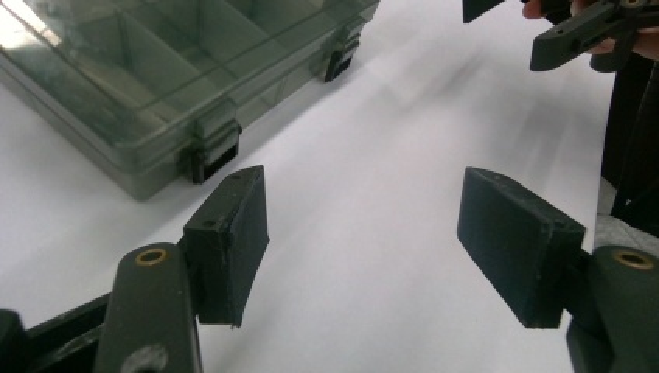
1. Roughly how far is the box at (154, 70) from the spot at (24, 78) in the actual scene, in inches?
I'd say 2.0 inches.
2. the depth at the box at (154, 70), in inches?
About 6.4 inches.
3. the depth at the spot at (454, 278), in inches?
Somewhere near 7.6 inches.
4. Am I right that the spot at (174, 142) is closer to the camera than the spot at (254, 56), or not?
Yes.
